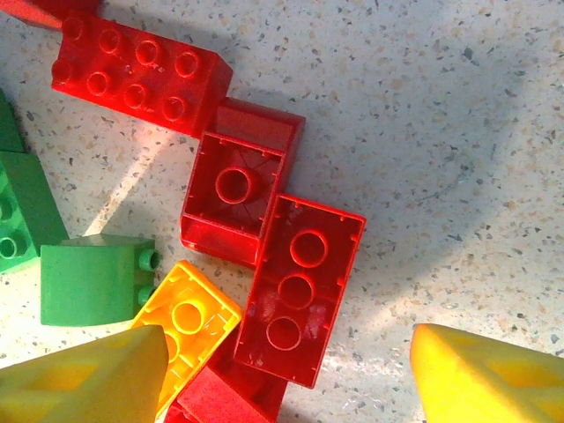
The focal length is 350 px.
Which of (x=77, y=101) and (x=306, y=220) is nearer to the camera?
(x=306, y=220)

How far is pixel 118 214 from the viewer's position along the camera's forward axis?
0.509 ft

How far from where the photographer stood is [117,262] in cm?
13.1

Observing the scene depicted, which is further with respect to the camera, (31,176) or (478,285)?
(31,176)

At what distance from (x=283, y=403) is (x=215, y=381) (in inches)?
1.76

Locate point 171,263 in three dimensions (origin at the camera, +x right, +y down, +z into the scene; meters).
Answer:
(-0.050, 0.022, 0.152)

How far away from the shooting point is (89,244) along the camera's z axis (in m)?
0.131

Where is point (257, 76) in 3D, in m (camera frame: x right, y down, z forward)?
(-0.010, -0.057, 0.140)

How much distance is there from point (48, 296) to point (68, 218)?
0.044 metres

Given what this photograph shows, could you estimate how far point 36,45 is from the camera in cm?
15.6

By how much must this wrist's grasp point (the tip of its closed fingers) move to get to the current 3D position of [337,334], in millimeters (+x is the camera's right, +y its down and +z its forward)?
(21, 15, 49)

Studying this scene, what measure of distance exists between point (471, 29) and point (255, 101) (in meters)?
0.085

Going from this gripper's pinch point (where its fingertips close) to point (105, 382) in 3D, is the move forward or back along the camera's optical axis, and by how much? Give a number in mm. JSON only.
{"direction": "back", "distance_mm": 30}

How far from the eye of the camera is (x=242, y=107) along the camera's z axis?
12.5 centimetres

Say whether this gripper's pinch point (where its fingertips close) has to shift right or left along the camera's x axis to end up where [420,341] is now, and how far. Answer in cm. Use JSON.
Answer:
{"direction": "right", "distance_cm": 3.4}

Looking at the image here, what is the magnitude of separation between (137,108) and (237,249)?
0.064 metres

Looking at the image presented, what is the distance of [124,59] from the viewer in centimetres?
12.8

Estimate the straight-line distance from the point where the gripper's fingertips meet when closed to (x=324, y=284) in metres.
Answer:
0.033

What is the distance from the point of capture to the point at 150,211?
15.2cm

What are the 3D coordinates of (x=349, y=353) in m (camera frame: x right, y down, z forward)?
(0.027, 0.057, 0.141)

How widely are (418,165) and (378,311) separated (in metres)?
0.060

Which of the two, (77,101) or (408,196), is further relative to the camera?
(77,101)

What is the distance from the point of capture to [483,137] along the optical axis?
12.7cm

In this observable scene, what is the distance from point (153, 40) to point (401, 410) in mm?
172

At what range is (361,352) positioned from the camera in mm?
140
